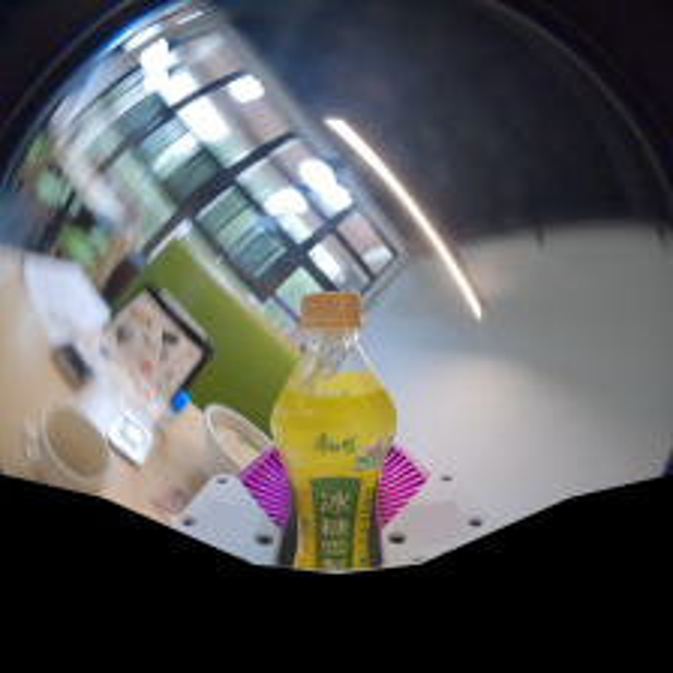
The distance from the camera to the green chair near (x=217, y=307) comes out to 100.4 centimeters.
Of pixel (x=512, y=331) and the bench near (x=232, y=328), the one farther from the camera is pixel (x=512, y=331).
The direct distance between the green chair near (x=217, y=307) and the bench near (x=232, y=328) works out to 10.9 centimeters.
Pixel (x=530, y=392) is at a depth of 101.4 centimeters.
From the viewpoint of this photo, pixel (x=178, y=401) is 37.8 centimeters away.
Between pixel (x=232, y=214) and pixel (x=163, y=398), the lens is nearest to pixel (x=163, y=398).
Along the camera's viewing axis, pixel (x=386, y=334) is 248.0 centimeters out.
